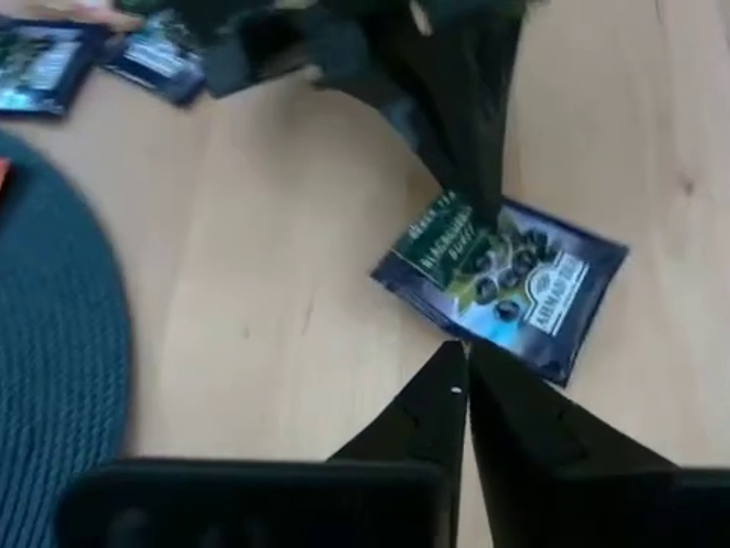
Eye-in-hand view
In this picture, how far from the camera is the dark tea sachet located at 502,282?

7.1 inches

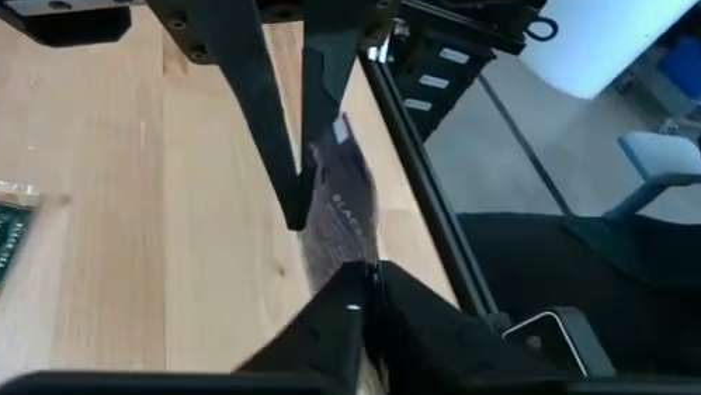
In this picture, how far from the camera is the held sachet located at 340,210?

4.5 inches

